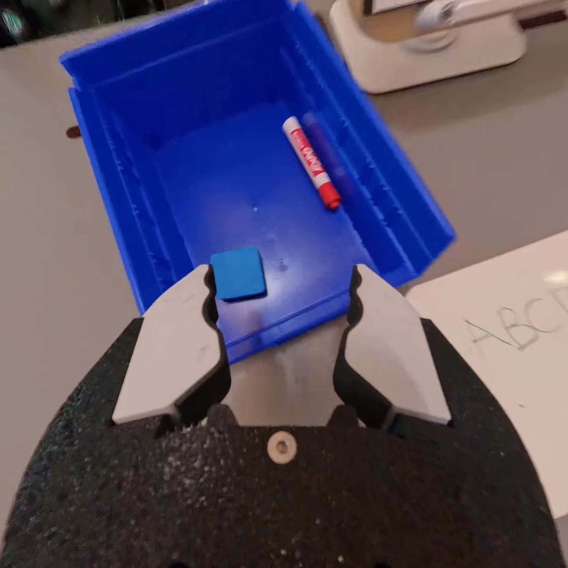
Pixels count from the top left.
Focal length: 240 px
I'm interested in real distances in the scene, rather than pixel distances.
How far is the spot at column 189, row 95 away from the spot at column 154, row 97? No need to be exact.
Around 4 cm
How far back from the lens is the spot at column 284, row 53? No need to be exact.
Around 26 cm
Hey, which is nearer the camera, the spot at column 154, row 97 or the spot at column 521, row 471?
The spot at column 521, row 471
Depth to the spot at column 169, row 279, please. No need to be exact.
Around 20 cm
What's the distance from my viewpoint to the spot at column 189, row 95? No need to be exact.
Around 26 cm
